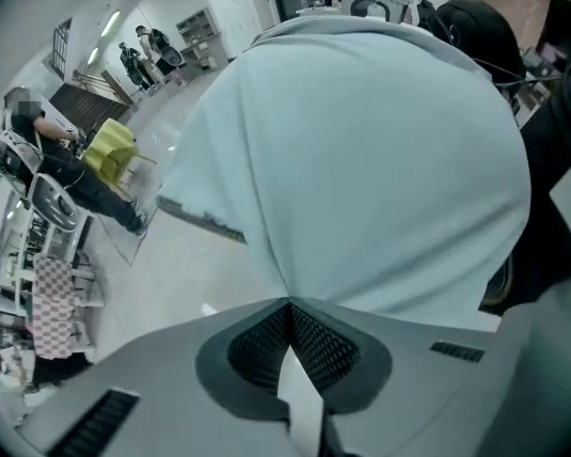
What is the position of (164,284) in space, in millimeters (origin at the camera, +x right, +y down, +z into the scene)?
(-892, 424, 1012)

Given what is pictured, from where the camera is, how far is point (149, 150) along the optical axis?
1.69 metres

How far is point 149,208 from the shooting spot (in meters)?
1.28

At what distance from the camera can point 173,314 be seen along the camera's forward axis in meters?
0.93

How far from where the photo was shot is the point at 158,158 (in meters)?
1.53

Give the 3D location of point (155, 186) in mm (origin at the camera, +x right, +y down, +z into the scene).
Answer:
(-1341, -415, 1366)

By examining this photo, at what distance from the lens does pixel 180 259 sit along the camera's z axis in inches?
40.90

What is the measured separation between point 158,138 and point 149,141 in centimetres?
23.3

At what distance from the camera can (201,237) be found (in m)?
1.05

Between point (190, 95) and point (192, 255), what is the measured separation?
288.0cm

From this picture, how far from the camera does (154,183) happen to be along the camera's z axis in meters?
1.39

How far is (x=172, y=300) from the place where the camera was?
0.96 m

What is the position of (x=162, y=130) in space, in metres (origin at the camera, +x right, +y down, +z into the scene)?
(-1.818, -1.404, 1.794)

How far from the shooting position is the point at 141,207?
4.342 feet
